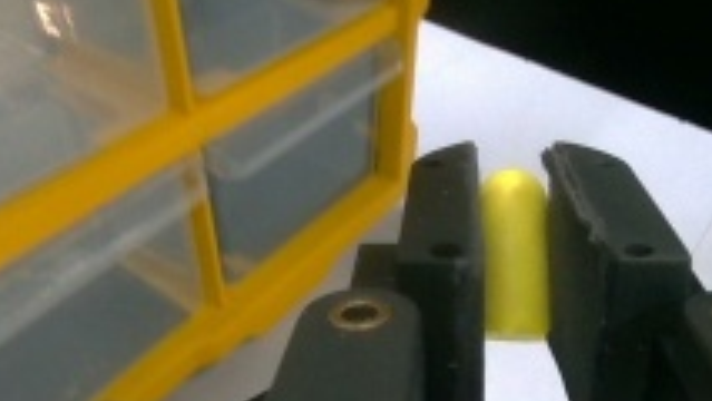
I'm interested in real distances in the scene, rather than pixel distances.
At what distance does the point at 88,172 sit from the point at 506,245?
0.172 metres

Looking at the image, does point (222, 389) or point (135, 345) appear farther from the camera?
point (222, 389)

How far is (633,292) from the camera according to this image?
0.255 feet

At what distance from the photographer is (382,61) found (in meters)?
0.340

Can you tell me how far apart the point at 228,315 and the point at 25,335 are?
90 millimetres

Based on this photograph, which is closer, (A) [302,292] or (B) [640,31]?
(A) [302,292]

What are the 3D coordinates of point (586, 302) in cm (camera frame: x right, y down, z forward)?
(2.8, 1.2, 8.4)

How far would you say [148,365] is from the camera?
293 millimetres

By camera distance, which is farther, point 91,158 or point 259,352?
point 259,352

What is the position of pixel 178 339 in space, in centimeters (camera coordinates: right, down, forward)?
(-7.1, 5.7, 30.4)

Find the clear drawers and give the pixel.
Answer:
[38,121]

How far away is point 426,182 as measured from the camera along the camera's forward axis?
0.102 meters

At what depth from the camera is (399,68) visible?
0.349 metres

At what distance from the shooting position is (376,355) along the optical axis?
0.071 metres

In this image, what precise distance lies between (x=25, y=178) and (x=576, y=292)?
7.18 inches

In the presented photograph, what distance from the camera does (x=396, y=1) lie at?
1.099 feet

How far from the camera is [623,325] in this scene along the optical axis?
0.079 metres

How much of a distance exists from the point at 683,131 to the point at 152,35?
0.388 metres
